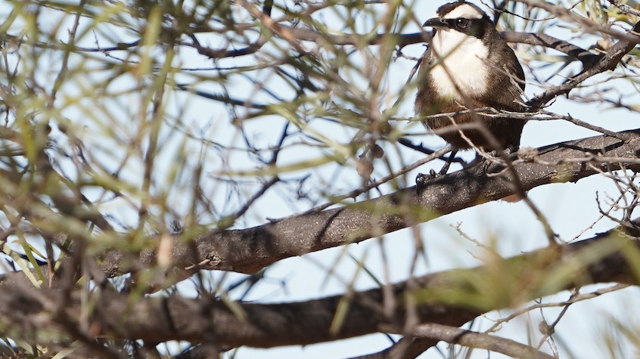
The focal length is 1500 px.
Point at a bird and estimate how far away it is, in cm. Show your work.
Pixel: (470, 83)
Edges: (454, 1), (485, 152)
Size in pixels = √((485 − 454)² + (152 − 1)²) = 154 px
Real size ≈ 11.0 cm
Distance from the camera = focal length × real size ÷ size in pixels = 1500 × 11.0 ÷ 154 = 107.1 cm
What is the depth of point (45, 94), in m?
0.589
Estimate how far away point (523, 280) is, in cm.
56.0
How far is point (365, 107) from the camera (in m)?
0.566
